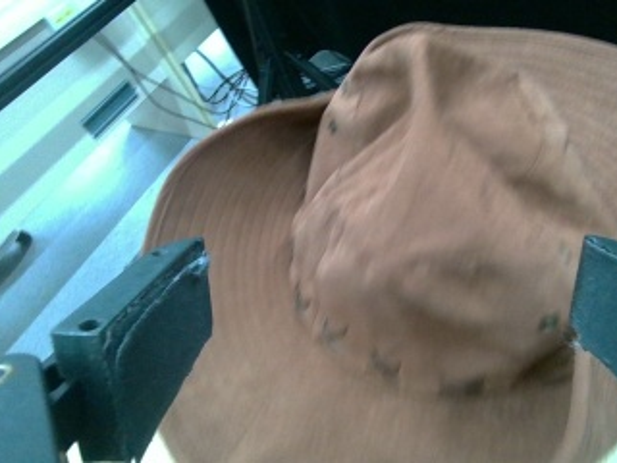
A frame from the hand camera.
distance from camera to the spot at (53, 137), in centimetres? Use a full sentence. Seen from the camera, the spot at (53, 137) lies at a depth of 129.6 centimetres.
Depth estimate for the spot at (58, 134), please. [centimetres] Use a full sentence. The spot at (58, 134) sits 130.5 centimetres from the camera.
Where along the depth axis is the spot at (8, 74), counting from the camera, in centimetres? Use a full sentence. The depth of the spot at (8, 74) is 88.9 centimetres.
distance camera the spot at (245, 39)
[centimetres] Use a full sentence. The distance from the camera to the spot at (245, 39) is 138.0 centimetres.
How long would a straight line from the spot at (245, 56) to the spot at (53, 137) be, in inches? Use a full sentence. A straight line from the spot at (245, 56) to the spot at (53, 137) would be 25.2 inches long.
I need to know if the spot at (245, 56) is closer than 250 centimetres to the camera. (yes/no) Yes
